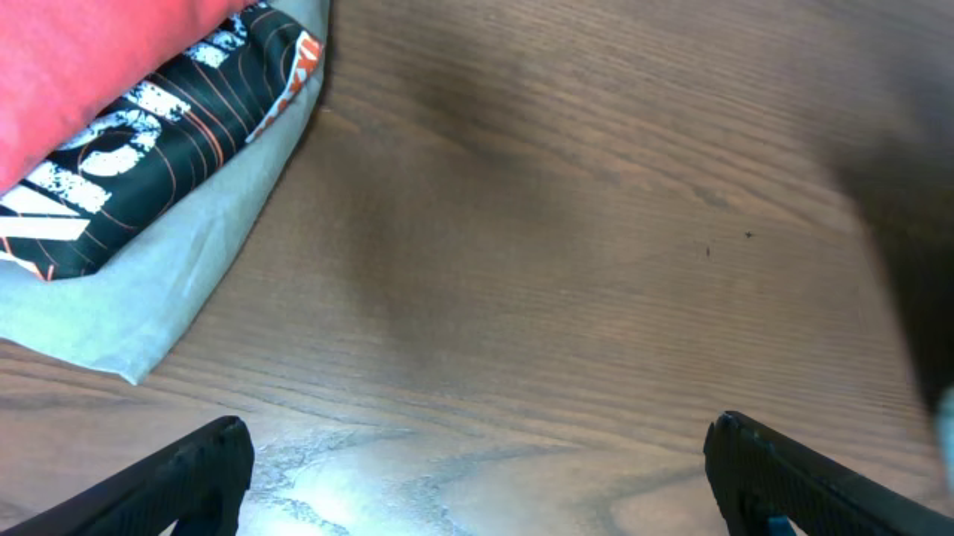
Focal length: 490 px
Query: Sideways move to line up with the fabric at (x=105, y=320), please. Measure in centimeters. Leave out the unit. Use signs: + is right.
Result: -18.9
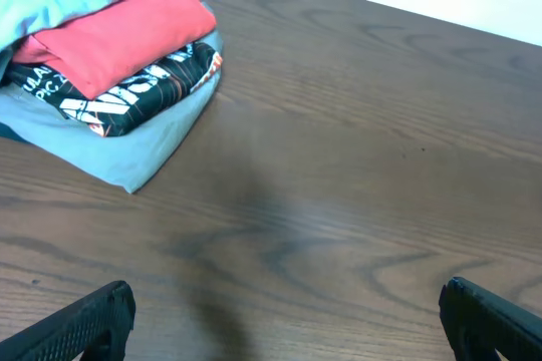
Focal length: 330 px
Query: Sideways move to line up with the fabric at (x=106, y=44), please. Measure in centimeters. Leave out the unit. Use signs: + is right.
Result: -18.9
